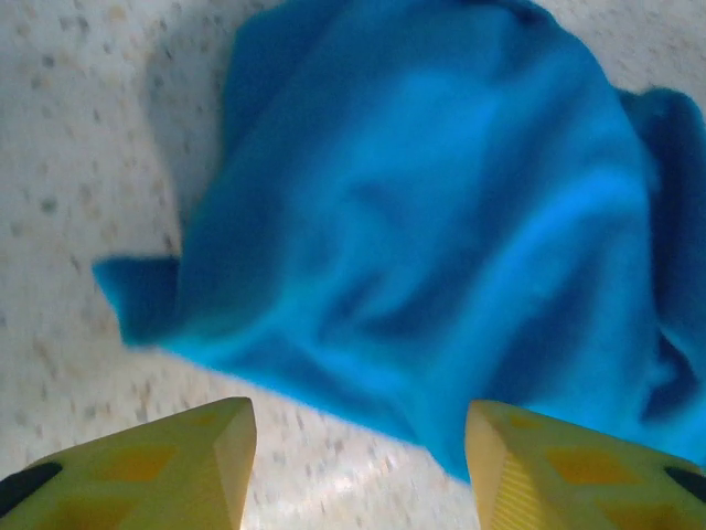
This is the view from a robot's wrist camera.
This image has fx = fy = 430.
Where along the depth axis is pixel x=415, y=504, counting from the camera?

Maybe 15.1cm.

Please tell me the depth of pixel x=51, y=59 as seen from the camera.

9.9cm from the camera.

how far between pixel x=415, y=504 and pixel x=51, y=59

Looks like 17.0cm.

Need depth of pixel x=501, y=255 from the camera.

I'd estimate 10.9cm.

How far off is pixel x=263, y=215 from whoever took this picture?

Estimated at 9.6cm.

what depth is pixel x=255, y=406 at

The camera is 12.4cm from pixel x=255, y=406.

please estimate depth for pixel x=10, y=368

Pixel x=10, y=368 sits about 9.8cm away.

